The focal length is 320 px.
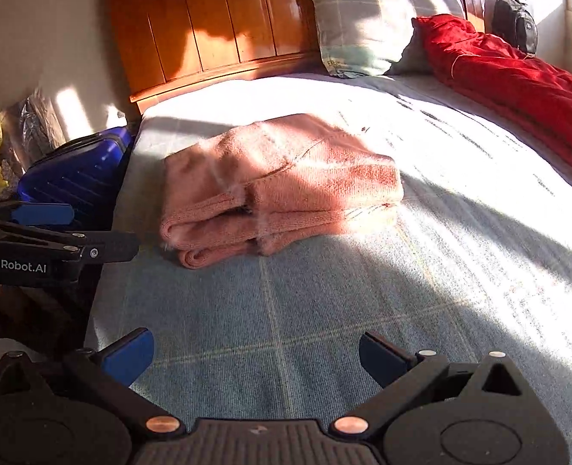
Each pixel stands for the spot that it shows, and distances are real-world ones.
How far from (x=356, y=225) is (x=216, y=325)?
0.632ft

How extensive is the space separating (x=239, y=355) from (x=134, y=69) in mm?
961

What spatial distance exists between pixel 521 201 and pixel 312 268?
351 mm

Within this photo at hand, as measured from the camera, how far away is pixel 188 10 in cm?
79.3

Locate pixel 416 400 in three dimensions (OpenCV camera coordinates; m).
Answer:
(0.033, 0.040, 0.066)

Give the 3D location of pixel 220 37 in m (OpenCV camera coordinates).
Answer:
(-0.195, -0.635, 0.879)

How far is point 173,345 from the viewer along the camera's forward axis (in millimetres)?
250

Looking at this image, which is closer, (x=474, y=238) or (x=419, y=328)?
(x=419, y=328)

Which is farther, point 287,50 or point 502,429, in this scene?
point 287,50

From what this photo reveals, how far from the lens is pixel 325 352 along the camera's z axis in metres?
0.241

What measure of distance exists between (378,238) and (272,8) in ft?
3.046

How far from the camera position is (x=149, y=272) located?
321 millimetres

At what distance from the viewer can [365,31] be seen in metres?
0.856

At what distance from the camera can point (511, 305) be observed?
0.855ft

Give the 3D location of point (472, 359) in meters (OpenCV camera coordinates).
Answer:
(0.164, 0.104, 0.225)

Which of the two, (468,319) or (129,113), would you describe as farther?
(129,113)

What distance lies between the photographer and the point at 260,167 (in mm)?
348

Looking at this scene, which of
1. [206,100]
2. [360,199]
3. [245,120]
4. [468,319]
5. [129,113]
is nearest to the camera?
[468,319]

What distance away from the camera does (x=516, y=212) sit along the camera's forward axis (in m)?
0.367

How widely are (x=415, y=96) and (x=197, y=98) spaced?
606mm

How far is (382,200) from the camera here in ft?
1.055

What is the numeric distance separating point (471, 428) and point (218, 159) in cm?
38.8

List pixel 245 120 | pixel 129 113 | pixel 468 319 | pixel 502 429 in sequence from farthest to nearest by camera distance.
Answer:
pixel 129 113 > pixel 245 120 > pixel 468 319 > pixel 502 429
